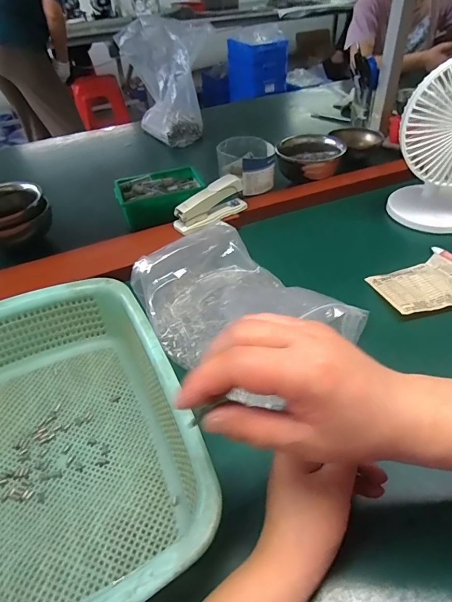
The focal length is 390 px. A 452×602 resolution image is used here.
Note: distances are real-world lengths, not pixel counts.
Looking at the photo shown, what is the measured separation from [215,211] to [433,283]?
32.2cm

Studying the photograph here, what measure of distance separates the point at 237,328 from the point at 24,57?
2267mm

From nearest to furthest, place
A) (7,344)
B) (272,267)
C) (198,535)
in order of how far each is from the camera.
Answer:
1. (198,535)
2. (7,344)
3. (272,267)

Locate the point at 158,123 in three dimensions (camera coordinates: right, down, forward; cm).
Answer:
(-16.0, -42.4, 93.1)

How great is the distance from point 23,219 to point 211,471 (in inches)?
19.78

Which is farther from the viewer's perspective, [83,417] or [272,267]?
[272,267]

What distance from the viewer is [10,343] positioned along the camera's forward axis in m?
0.412

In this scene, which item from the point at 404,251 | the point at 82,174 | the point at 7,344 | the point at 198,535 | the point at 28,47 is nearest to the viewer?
the point at 198,535

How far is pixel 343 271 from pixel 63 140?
0.760 meters

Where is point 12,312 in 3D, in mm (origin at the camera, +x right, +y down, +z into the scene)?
(-210, 11, 383)

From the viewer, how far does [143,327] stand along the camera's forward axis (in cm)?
37.0

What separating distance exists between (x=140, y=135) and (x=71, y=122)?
1.416 metres

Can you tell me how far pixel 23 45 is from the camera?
1843mm

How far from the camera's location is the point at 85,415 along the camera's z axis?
0.386 meters

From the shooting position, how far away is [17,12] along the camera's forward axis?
177.5 cm

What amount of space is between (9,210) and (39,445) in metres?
0.362

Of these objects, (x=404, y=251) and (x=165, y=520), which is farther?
(x=404, y=251)

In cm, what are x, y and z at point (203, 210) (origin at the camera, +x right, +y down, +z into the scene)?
(-3.3, -13.7, 59.0)

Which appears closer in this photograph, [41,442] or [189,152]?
[41,442]

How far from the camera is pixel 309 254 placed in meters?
0.792

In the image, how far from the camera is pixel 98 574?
11.06 inches

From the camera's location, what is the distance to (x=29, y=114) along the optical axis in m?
2.050

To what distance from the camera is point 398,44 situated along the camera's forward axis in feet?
2.529
